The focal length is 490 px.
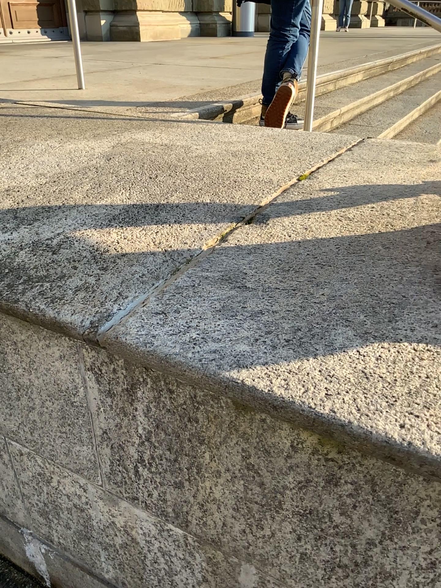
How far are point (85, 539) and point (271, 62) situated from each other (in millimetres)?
2311

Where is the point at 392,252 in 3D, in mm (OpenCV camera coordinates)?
(310, -63, 874)

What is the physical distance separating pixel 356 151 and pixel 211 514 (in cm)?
113

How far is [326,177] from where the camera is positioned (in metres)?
1.27

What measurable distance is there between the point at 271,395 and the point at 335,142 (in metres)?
1.28

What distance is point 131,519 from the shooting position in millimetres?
1127

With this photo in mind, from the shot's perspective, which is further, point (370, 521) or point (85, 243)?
point (85, 243)

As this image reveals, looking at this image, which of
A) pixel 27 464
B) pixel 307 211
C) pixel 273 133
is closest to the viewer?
pixel 307 211

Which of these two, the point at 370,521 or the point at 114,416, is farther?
the point at 114,416

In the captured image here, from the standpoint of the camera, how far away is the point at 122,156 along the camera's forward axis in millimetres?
1452

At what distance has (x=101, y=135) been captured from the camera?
5.62 feet

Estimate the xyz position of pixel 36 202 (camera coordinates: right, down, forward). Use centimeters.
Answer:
(-42, -20, 113)

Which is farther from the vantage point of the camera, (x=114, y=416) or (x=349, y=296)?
(x=114, y=416)

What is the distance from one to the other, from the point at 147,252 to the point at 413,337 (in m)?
0.48

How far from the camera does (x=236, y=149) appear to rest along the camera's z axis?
1546 mm

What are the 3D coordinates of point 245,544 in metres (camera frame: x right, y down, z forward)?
(0.05, 0.49, 0.94)

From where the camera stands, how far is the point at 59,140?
165cm

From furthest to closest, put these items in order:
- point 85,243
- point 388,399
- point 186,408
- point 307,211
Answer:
point 307,211 → point 85,243 → point 186,408 → point 388,399

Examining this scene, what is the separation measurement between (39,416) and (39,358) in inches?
7.5

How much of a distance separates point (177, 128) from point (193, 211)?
3.07ft

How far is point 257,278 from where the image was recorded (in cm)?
81

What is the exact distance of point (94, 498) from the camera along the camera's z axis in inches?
46.3

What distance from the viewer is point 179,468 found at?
3.09ft
